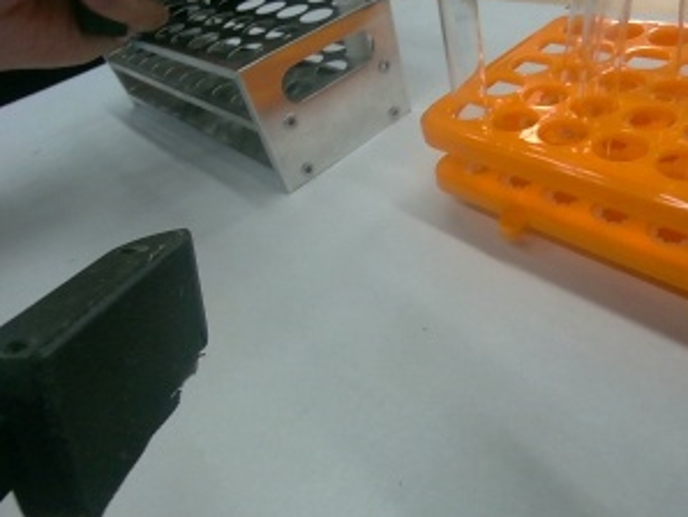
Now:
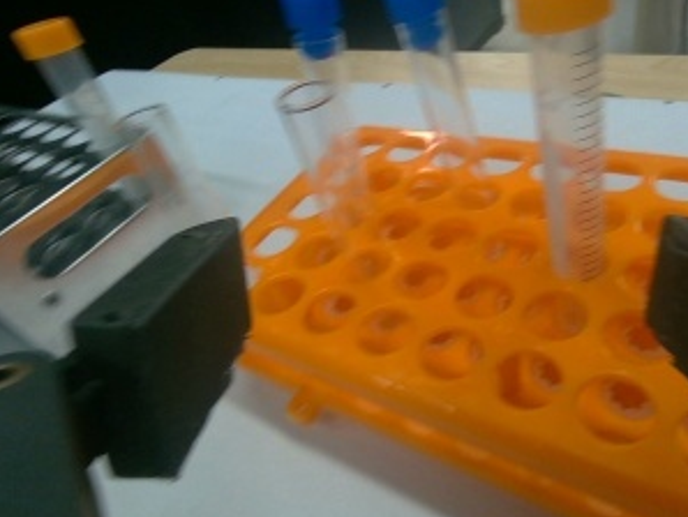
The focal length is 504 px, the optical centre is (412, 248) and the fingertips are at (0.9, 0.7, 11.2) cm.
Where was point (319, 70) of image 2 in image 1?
out of view
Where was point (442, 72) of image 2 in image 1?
out of view
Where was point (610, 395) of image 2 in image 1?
out of view
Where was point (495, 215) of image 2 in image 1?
out of view
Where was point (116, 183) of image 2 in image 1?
[351, 35]
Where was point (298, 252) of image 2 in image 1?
[527, 95]
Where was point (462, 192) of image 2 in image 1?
[687, 64]
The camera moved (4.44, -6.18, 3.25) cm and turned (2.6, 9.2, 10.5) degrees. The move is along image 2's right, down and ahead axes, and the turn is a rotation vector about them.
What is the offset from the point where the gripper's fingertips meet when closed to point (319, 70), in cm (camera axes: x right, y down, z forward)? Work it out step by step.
In image 1: out of view, so can't triangulate
Depth by eye ≈ 16.0 cm
Right of the camera = (x − centre x) × depth ÷ focal length = (319 − 412) × 16.0 ÷ 504 = -3.0 cm
Down from the camera = (y − centre y) × depth ÷ focal length = (70 − 248) × 16.0 ÷ 504 = -5.7 cm
From the fingertips = (right, down, depth) − fingertips = (-3.0, -5.7, 16.0) − (0.9, 0.7, 11.2) = (-3.9, -6.4, 4.8) cm
Between the fingers? no
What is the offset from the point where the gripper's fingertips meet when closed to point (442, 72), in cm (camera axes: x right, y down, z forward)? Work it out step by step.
In image 1: out of view, so can't triangulate
Depth by eye ≈ 15.7 cm
Right of the camera = (x − centre x) × depth ÷ focal length = (442 − 412) × 15.7 ÷ 504 = 0.9 cm
Down from the camera = (y − centre y) × depth ÷ focal length = (72 − 248) × 15.7 ÷ 504 = -5.5 cm
From the fingertips = (right, down, depth) − fingertips = (0.9, -5.5, 15.7) − (0.9, 0.7, 11.2) = (0.0, -6.2, 4.5) cm
Between the fingers? no
